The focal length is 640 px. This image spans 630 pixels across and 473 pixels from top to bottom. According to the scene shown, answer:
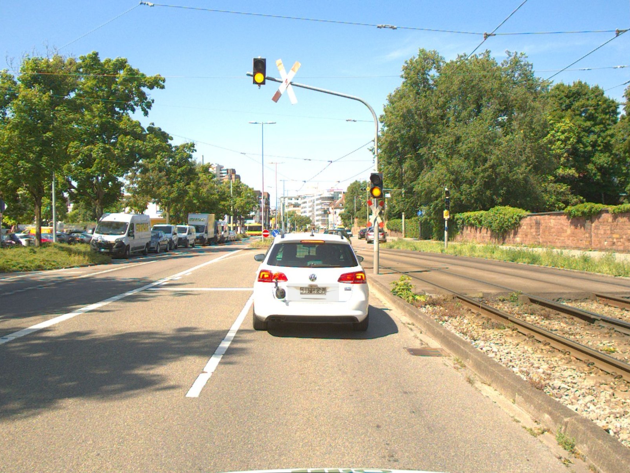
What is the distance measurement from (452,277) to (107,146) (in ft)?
101

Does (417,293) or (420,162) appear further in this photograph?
(420,162)

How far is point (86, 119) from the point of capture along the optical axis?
106 ft

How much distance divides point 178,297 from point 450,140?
48.4 metres

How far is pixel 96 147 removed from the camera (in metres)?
40.3

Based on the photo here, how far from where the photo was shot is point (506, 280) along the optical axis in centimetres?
1682

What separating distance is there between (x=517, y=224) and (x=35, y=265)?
3027cm

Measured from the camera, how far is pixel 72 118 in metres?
31.0

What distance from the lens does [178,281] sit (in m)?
18.6

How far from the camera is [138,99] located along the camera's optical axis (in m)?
41.6

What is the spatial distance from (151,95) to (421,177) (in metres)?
29.4

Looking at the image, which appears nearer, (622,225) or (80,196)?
(622,225)

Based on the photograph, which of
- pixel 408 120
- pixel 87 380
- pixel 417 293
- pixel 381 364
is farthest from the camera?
pixel 408 120

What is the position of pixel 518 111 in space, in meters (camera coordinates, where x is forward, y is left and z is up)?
(65.44, -20.87, 12.24)

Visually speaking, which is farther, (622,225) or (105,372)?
(622,225)

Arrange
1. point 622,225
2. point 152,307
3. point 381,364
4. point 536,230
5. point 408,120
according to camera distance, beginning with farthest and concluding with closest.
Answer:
point 408,120 → point 536,230 → point 622,225 → point 152,307 → point 381,364

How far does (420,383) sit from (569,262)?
16469mm

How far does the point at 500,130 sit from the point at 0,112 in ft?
142

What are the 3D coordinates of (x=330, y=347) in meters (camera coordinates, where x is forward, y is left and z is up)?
(8.43, -0.21, -1.40)

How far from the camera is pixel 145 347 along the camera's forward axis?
8.19m

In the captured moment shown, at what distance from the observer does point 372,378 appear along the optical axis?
262 inches

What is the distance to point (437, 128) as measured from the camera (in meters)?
62.7

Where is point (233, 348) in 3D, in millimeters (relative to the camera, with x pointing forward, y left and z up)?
(8360, 1068, -1402)
